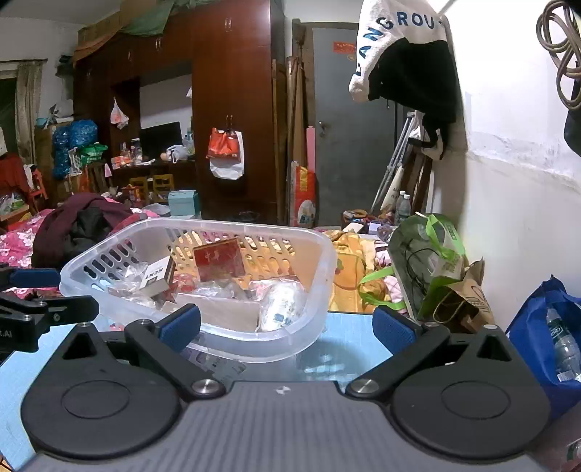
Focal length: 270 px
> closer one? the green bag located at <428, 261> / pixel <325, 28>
The green bag located at <428, 261>.
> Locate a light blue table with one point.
<349, 338>
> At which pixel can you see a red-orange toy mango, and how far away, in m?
No red-orange toy mango visible.
